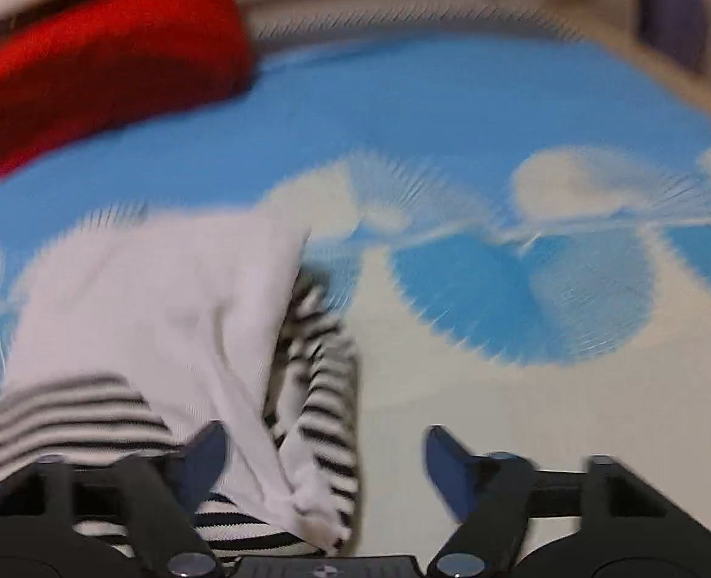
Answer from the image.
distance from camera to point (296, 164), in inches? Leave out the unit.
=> 21
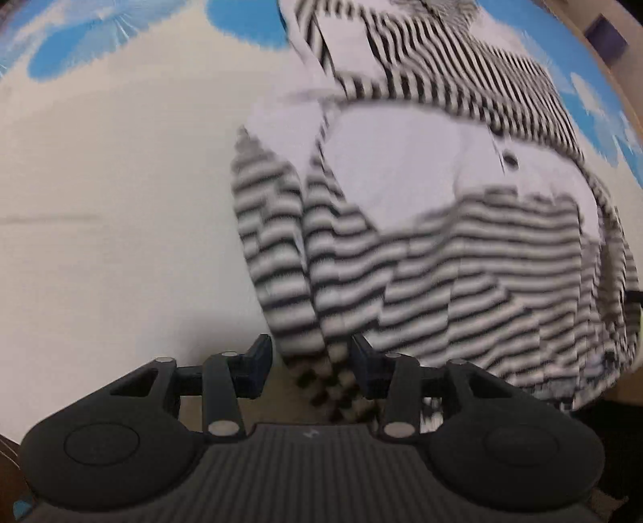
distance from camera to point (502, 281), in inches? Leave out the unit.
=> 8
